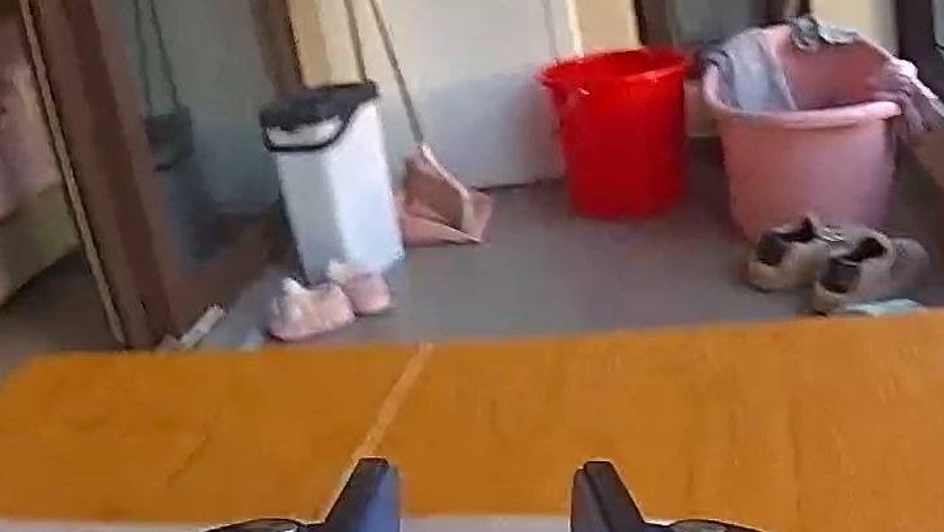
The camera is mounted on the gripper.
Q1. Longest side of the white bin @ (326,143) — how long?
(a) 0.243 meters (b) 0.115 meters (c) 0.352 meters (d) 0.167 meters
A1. c

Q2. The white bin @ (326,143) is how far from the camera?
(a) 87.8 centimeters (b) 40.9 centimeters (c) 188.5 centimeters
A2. c

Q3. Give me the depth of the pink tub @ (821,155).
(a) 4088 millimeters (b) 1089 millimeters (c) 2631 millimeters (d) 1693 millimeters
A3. d

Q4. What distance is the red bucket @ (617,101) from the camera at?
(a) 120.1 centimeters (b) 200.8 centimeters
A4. b

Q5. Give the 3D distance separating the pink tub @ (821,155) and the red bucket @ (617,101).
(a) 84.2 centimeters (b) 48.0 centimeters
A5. b

